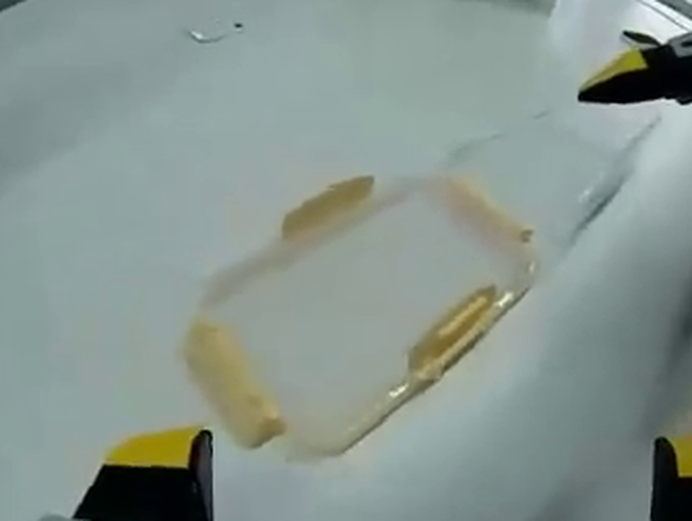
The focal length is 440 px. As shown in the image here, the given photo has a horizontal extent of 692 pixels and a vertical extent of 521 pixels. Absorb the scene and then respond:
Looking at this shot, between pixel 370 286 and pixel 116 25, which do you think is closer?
pixel 370 286

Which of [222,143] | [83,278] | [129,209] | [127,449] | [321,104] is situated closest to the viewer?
[127,449]

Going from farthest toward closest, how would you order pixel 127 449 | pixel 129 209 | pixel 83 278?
1. pixel 129 209
2. pixel 83 278
3. pixel 127 449

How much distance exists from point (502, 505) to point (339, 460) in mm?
75

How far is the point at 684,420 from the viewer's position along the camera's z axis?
0.183 m

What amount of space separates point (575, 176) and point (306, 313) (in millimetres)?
246

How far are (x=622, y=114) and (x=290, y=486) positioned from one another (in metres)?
0.498

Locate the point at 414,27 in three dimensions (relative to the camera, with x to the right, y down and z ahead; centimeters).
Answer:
(7.6, -29.5, 49.7)

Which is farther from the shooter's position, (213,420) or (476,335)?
(476,335)

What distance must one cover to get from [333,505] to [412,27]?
524mm

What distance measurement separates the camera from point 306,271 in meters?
0.243

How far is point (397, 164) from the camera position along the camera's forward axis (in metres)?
0.309

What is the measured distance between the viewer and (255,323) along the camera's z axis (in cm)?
21.9

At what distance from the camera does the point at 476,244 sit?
0.262 meters

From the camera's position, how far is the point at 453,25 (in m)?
0.524

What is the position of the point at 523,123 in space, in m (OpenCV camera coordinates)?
(0.161, -0.128, 0.366)

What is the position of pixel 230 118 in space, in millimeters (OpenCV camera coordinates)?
(-97, -111, 333)

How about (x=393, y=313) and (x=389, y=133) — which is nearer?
(x=393, y=313)

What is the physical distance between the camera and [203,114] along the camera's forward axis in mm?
336

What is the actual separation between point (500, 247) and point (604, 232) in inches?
3.61

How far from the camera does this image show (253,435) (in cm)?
18.2

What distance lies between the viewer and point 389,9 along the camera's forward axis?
542mm

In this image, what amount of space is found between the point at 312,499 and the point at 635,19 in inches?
48.41
